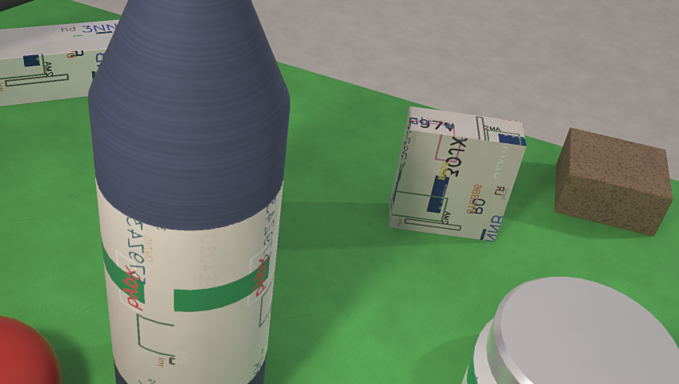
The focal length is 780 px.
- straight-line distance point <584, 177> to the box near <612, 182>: 0.020 meters
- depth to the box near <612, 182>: 0.545 meters
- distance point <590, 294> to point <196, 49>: 0.167 meters
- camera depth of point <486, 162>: 0.494 meters
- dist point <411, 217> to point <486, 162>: 0.066 meters
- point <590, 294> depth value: 0.286 meters
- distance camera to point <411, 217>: 0.526 meters
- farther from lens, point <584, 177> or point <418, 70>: point <418, 70>
